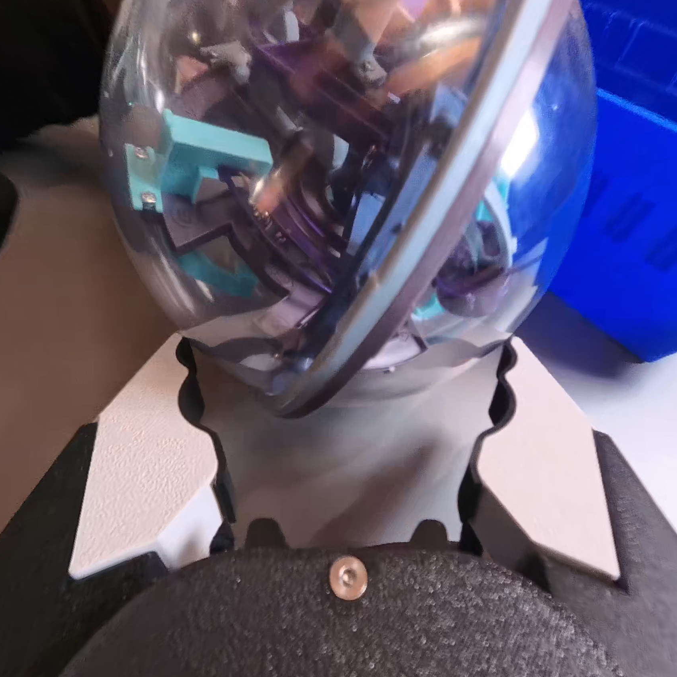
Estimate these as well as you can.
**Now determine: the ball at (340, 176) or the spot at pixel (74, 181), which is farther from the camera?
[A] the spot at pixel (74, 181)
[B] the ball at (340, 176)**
A

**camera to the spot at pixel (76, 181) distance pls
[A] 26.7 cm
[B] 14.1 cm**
A

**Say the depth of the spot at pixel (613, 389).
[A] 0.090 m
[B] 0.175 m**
B

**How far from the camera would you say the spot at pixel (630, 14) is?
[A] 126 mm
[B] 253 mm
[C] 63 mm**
B

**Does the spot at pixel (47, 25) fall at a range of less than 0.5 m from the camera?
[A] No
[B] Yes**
B

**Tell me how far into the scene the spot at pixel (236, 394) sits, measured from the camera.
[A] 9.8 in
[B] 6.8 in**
B

